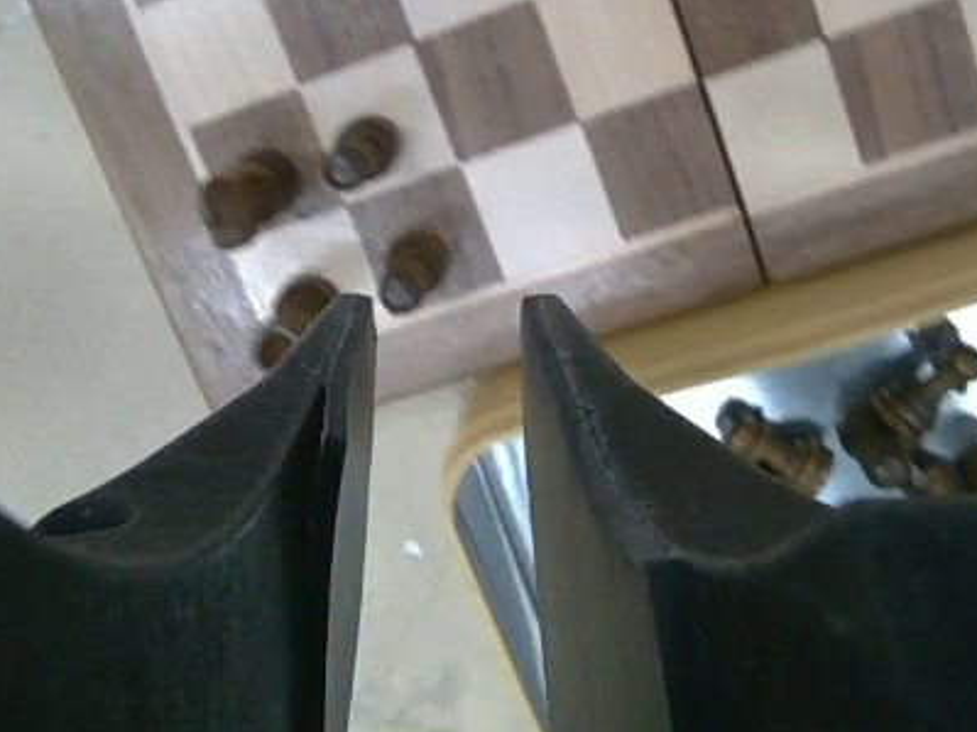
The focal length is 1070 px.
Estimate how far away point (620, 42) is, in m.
0.241
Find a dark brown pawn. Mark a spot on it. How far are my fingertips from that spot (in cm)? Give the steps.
Where the fingertips would meet: at (446, 317), depth ≈ 15.0 cm
Dark brown pawn: at (370, 143), depth ≈ 24.7 cm
Forward = object depth - fingertip depth = 24.7 - 15.0 = 9.7 cm
Right of the fingertips ≈ -1.9 cm
Down from the fingertips ≈ -3.0 cm
Distance = √(forward² + right² + down²) = √(9.7² + (-1.9)² + (-3.0)²) = 10.3 cm
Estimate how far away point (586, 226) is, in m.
0.253
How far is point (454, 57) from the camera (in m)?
0.247
